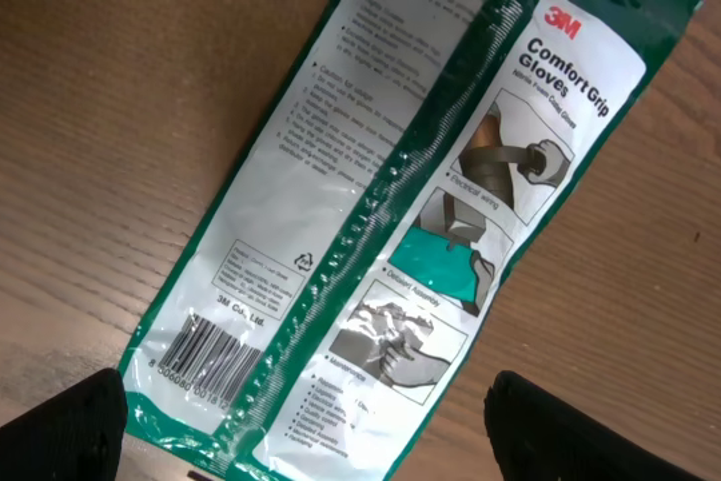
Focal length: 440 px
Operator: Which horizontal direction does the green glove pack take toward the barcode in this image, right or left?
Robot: left
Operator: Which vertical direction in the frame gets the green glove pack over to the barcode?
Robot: down
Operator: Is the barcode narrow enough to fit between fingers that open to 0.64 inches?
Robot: No.
